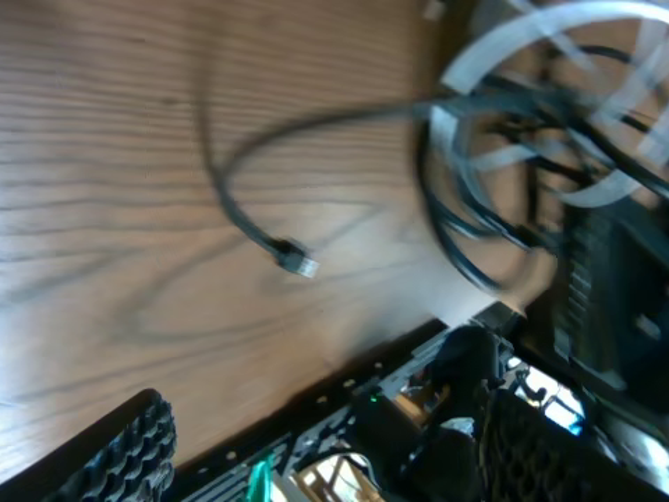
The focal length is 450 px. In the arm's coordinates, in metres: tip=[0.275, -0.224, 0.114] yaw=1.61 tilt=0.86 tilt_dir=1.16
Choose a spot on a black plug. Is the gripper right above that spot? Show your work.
Black plug: pixel (293, 260)
Going straight down, the gripper lands at: (68, 172)
Error right in the picture ~ 0.094 m
Error up in the picture ~ -0.111 m
Picture right, in the arm's axes = (cos(yaw), sin(yaw)) = (cos(1.61), sin(1.61)) = (-0.039, 0.999)
Picture up, in the arm's axes = (-sin(yaw), cos(yaw)) = (-0.999, -0.039)
Move = error right * picture right + error up * picture up = 0.094 * (-0.039, 0.999) + (-0.111) * (-0.999, -0.039) = (0.107, 0.098) m
Goal = tip + move = (0.275, -0.224) + (0.107, 0.098) = (0.382, -0.126) m
Distance to move = sqrt(0.107**2 + 0.098**2) = 0.145 m
Lined up (within 0.02 m)? 0.145 >= 0.02, so no
